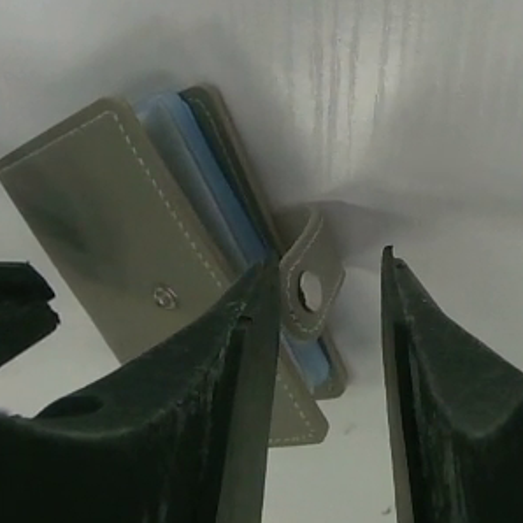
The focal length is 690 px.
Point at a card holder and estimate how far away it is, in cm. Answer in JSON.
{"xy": [97, 188], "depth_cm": 17.3}
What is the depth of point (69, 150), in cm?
17.1
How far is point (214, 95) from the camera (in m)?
0.187
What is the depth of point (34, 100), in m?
0.207
